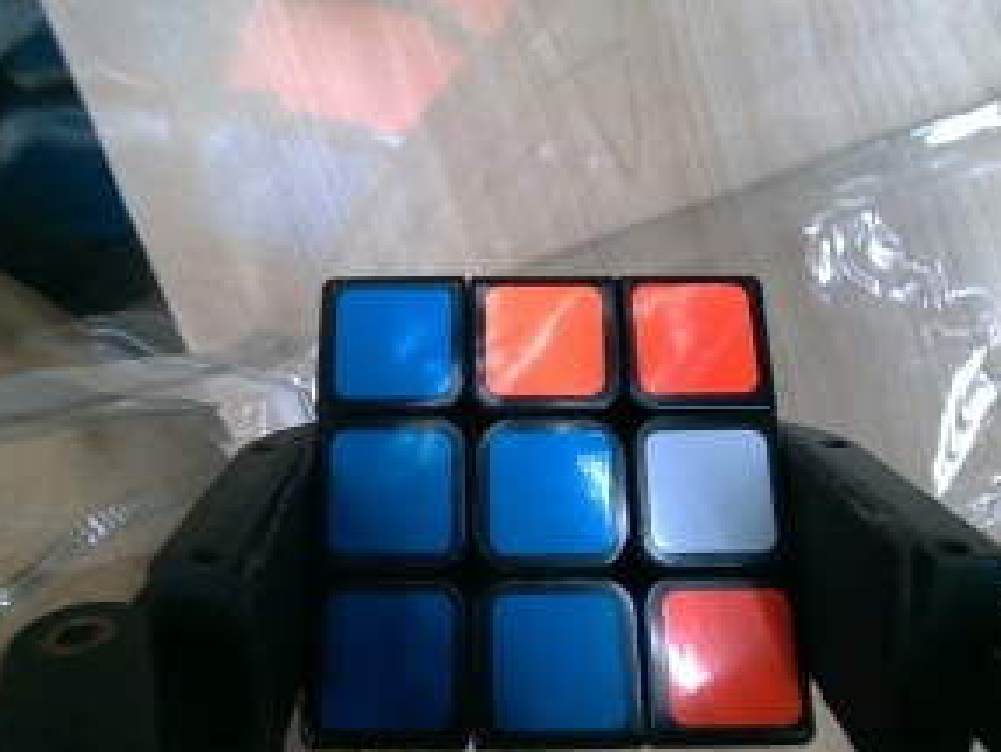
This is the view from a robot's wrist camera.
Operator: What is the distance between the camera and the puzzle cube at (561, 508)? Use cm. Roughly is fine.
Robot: around 9 centimetres
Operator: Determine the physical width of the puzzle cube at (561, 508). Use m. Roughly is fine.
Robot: around 0.05 metres
